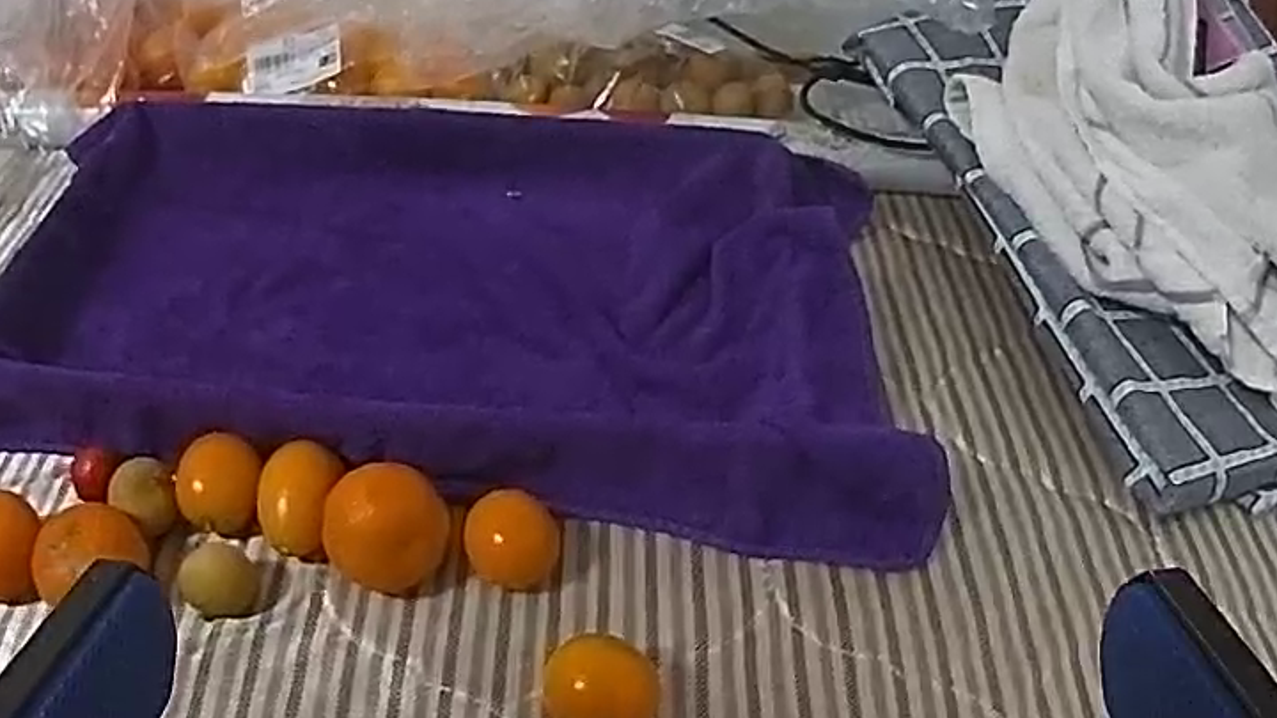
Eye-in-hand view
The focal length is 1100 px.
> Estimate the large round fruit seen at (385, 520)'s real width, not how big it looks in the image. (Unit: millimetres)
Approx. 41 mm.
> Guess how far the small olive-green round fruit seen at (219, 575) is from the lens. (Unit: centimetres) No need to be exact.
Approx. 32 cm.
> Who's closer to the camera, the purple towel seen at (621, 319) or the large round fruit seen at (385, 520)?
The large round fruit.
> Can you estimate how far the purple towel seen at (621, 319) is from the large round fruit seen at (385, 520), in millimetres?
Approx. 153 mm.
